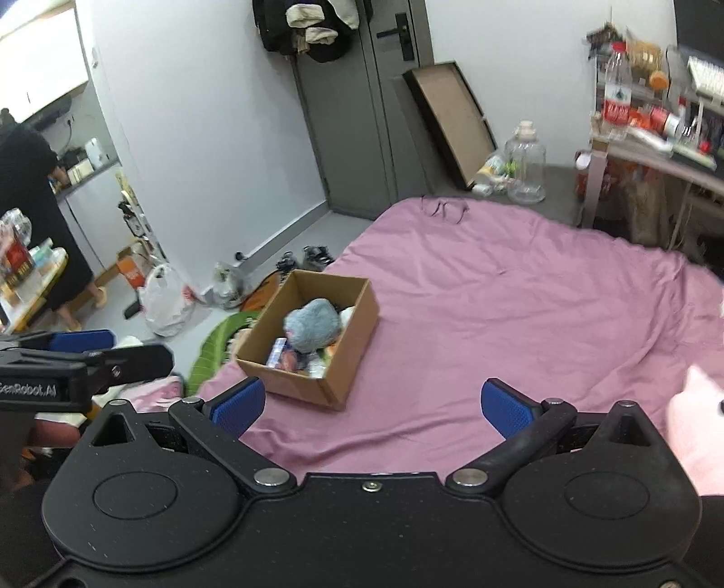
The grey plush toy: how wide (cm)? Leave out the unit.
8.8
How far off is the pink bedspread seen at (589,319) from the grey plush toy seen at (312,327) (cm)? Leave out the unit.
45.9
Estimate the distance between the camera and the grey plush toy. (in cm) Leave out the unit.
50.8
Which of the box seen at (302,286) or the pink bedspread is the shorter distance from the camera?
pink bedspread
